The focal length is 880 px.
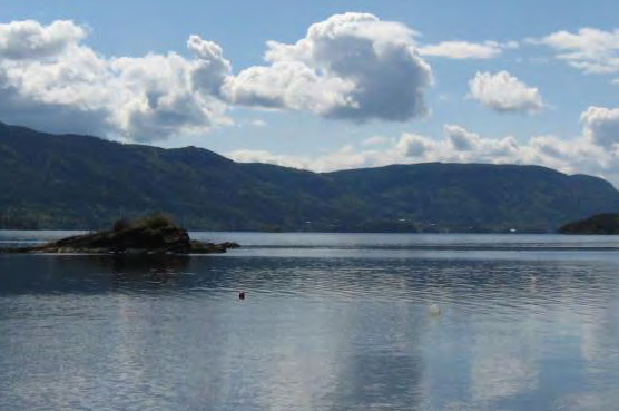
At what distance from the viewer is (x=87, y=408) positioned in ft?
136

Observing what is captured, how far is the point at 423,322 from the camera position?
75.6 meters

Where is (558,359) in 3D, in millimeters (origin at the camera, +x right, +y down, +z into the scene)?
(15778, 9773, 54321)

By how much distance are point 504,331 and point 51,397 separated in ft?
121

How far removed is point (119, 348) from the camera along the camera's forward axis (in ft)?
200

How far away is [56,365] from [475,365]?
25.0 metres

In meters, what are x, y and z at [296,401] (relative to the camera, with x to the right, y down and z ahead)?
(-0.55, 9.45, 42.38)

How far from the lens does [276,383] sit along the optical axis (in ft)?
155

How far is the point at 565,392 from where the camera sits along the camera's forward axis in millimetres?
43755

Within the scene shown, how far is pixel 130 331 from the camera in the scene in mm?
70225

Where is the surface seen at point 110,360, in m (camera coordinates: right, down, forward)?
(-12.13, 9.60, 55.56)

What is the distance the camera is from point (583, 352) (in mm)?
57087

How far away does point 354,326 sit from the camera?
73.0m

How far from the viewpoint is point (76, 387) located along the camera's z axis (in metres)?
46.9

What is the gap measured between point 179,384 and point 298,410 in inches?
371
